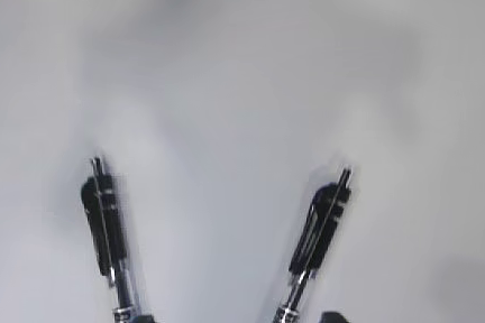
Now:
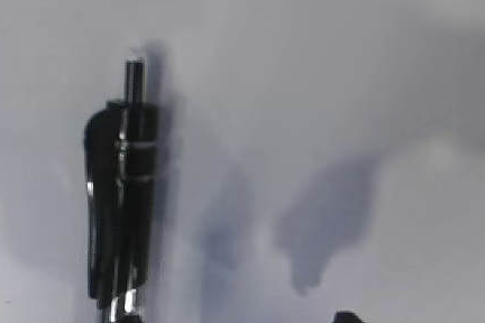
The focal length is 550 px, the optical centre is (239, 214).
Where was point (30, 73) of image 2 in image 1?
[296, 162]
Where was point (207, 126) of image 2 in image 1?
[366, 204]
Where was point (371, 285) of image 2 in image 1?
[427, 306]
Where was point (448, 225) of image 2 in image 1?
[472, 284]
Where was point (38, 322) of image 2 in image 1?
[256, 279]
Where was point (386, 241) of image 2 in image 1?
[440, 284]
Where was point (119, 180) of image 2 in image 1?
[325, 215]
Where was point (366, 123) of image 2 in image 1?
[441, 222]
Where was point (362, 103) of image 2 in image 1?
[440, 212]
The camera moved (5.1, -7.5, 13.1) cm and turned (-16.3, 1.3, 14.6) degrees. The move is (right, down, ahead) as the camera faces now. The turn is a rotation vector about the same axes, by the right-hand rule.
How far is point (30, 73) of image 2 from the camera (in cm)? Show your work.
In image 1: (296, 162)
Lens distortion: small
With the camera's turn undone = (296, 162) rotated by (16.3, -1.3, -14.6) degrees = (250, -15)
Parallax in x = 250 - 30 = 220 px
Pixels from centre = 250 - 239 = 11 px
Depth = (focal length × move right - pixels from centre × move ahead) / parallax = (550 × 5.1 - 11 × 13.1) / 220 = (2805 - 144.1) / 220 = 2660.9 / 220 = 12.1 cm
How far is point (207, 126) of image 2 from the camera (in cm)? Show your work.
In image 1: (366, 204)
Lens distortion: small
With the camera's turn undone = (366, 204) rotated by (16.3, -1.3, -14.6) degrees = (332, 12)
Parallax in x = 332 - 207 = 125 px
Pixels from centre = 332 - 239 = 93 px
Depth = (focal length × move right - pixels from centre × move ahead) / parallax = (550 × 5.1 - 93 × 13.1) / 125 = (2805 - 1218.3) / 125 = 1586.7 / 125 = 12.7 cm
